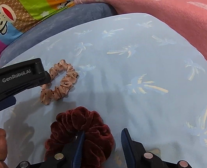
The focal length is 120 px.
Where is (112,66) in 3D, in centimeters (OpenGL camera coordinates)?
(1.3, 2.8, -18.6)

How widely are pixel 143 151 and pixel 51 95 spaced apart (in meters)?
0.142

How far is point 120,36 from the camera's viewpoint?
0.796ft

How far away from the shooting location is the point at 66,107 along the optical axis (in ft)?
0.517

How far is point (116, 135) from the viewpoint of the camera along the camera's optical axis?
0.117 metres

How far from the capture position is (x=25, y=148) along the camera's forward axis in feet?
0.425

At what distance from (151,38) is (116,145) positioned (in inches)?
8.05

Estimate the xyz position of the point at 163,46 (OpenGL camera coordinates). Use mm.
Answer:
(108, 73, -194)

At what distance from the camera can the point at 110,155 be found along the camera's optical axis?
0.342 feet

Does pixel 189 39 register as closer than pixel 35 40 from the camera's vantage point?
Yes

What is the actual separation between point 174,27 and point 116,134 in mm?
375

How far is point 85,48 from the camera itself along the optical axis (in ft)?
0.794

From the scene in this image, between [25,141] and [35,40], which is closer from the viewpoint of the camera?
[25,141]

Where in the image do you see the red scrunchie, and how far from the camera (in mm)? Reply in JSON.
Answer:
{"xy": [97, 140], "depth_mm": 104}

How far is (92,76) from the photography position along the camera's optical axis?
0.182 m

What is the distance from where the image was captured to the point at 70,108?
0.507 feet

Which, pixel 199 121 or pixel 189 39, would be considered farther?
pixel 189 39

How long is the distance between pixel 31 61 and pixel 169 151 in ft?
0.508
